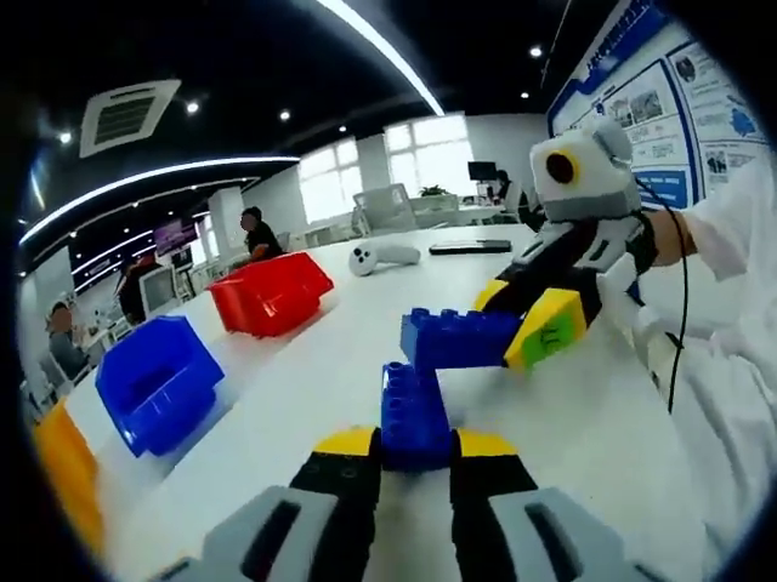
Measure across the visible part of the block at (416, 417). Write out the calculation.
Physical span ≈ 3.0 cm
Edges: (381, 417), (446, 417)
Span in the image = 446 - 381 = 65 px
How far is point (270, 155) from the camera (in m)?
3.641
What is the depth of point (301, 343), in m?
0.253
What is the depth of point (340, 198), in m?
4.711
